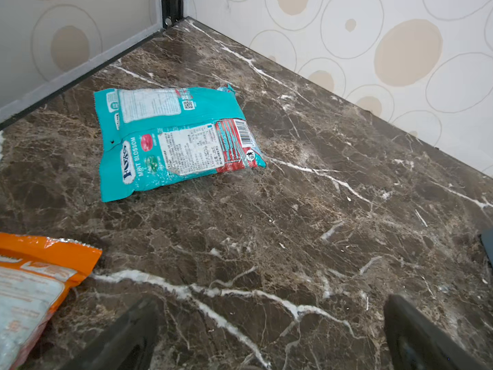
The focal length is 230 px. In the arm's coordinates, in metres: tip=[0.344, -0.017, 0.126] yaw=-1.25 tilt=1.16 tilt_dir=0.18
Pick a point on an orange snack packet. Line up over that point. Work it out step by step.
Orange snack packet: pixel (12, 276)
Spot straight below the gripper: (225, 339)
Gap right in the image ≈ -0.142 m
Gap up in the image ≈ 0.026 m
Image right, in the arm's axes = (cos(yaw), sin(yaw)) = (cos(-1.25), sin(-1.25)) = (0.315, -0.949)
Image up, in the arm's axes = (-sin(yaw), cos(yaw)) = (0.949, 0.315)
Move = gap right × image right + gap up × image up = -0.142 × (0.315, -0.949) + 0.026 × (0.949, 0.315) = (-0.020, 0.143) m
New position = tip + move = (0.344, -0.017) + (-0.020, 0.143) = (0.324, 0.126) m
Length of the move = √((-0.020)² + 0.143²) = 0.144 m
Lined up before moving (within 0.02 m)? 0.144 ≥ 0.02, so no
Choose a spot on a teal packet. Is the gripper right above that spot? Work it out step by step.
Teal packet: pixel (176, 134)
Spot straight below the gripper: (225, 339)
Gap right in the image ≈ -0.077 m
Gap up in the image ≈ 0.168 m
Image right, in the arm's axes = (cos(yaw), sin(yaw)) = (cos(-1.25), sin(-1.25)) = (0.315, -0.949)
Image up, in the arm's axes = (-sin(yaw), cos(yaw)) = (0.949, 0.315)
Move = gap right × image right + gap up × image up = -0.077 × (0.315, -0.949) + 0.168 × (0.949, 0.315) = (0.135, 0.126) m
New position = tip + move = (0.344, -0.017) + (0.135, 0.126) = (0.479, 0.109) m
Length of the move = √(0.135² + 0.126²) = 0.185 m
Lined up (within 0.02 m)? 0.185 ≥ 0.02, so no
